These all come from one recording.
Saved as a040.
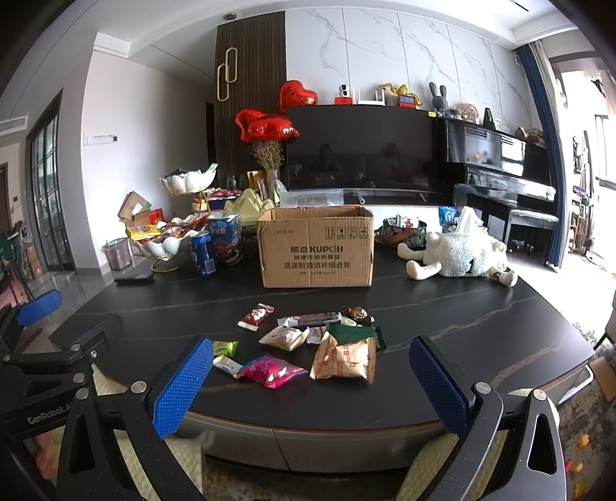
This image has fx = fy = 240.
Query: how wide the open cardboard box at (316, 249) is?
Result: 23.0 centimeters
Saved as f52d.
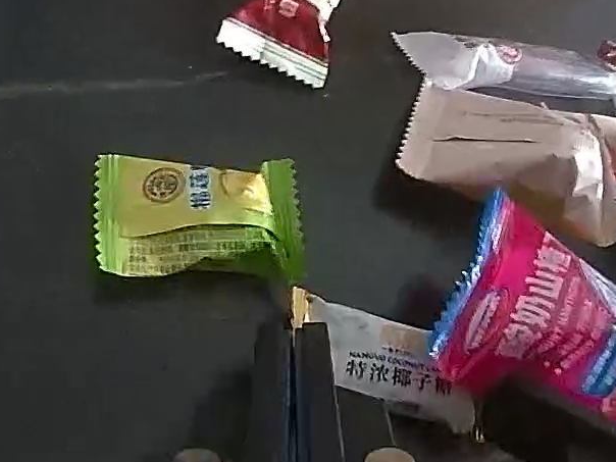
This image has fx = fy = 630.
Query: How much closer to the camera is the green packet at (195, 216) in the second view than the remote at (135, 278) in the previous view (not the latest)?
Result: 42.6 centimeters
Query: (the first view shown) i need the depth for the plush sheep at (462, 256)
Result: 49.1 centimeters
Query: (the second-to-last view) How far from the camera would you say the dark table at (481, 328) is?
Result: 34.3 centimeters
